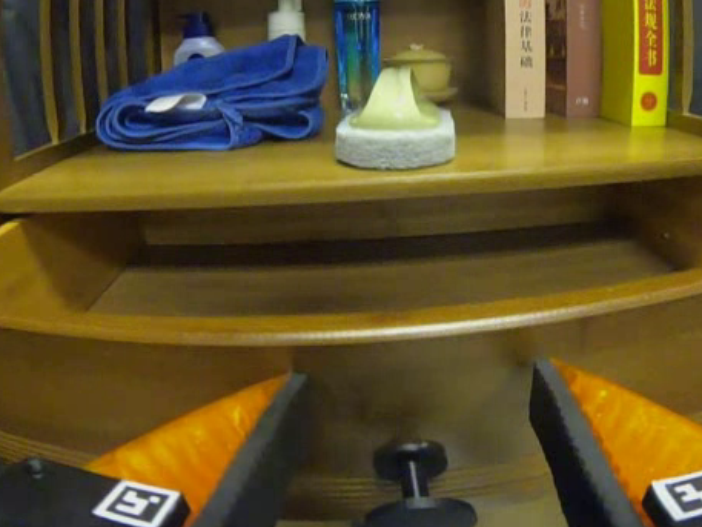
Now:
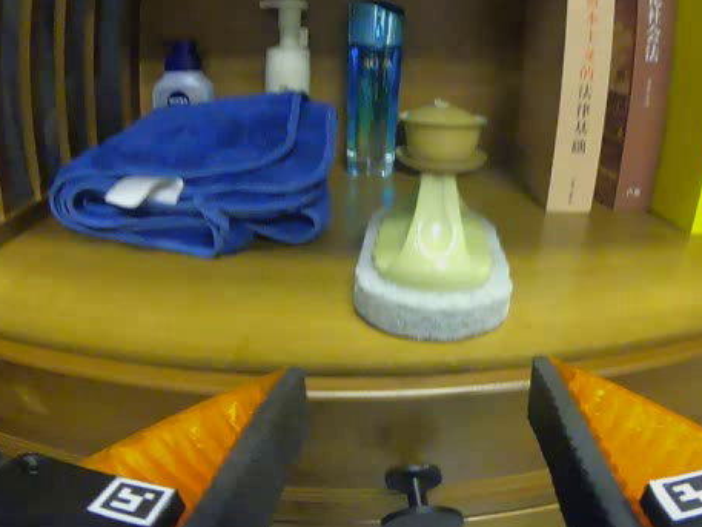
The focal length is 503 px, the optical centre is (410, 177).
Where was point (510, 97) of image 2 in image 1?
[477, 43]
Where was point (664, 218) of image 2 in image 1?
[611, 120]
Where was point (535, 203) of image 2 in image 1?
[496, 114]
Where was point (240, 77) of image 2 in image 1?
[246, 38]
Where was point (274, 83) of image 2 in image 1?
[274, 36]
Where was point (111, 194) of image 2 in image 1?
[149, 106]
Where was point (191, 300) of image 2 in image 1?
[213, 168]
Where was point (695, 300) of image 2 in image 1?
[620, 155]
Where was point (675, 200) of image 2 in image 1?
[617, 102]
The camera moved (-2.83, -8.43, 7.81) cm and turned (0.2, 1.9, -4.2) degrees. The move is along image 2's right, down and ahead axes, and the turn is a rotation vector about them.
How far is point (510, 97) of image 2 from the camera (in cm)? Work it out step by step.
Same point in image 1: (477, 43)
Lens distortion: too large to triangulate
Depth by eye ≈ 51.8 cm
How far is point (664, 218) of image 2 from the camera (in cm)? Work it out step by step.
Same point in image 1: (611, 120)
Lens distortion: too large to triangulate
Depth by eye ≈ 36.5 cm
